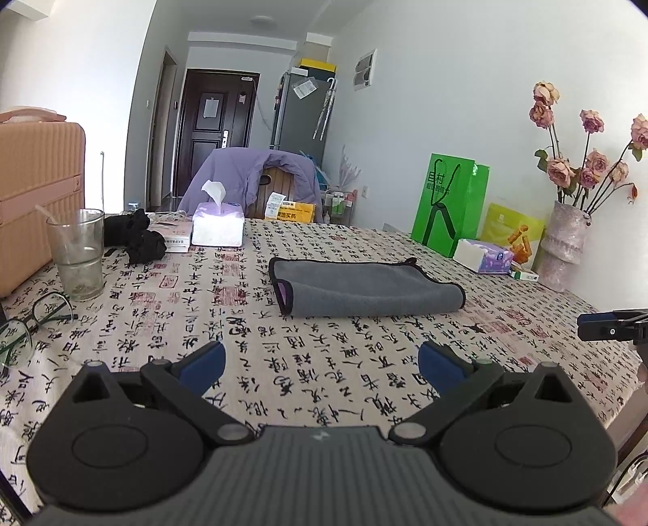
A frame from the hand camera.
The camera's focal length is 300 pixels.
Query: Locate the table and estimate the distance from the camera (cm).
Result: (324, 380), 28 cm
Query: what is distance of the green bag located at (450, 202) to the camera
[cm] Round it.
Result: 77 cm.
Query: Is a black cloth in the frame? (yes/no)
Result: Yes.
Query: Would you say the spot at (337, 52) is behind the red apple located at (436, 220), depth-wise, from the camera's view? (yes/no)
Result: Not in view.
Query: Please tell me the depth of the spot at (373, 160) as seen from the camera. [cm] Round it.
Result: 209 cm.
